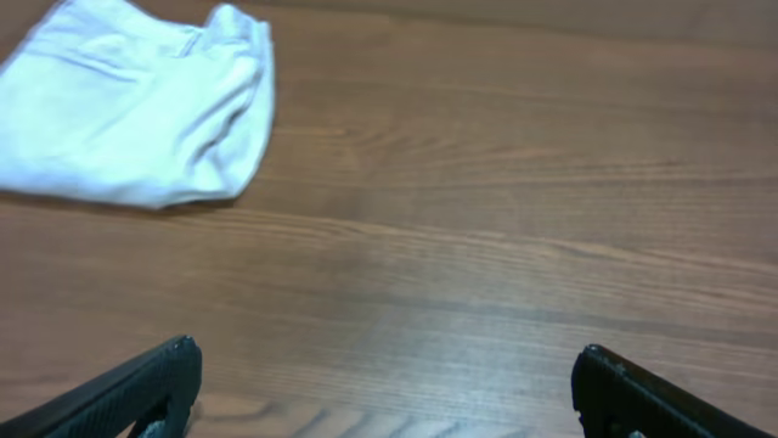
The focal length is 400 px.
Query: What would it take, sideways and vertically, for the arm to point at the shorts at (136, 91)?
Options: left by 25.4 cm, up by 1.6 cm | right by 25.4 cm, up by 1.6 cm
Result: left by 25.4 cm, up by 1.6 cm
Query: Camera distance of the shorts?
Options: 39.1 cm | 56.7 cm
Result: 39.1 cm
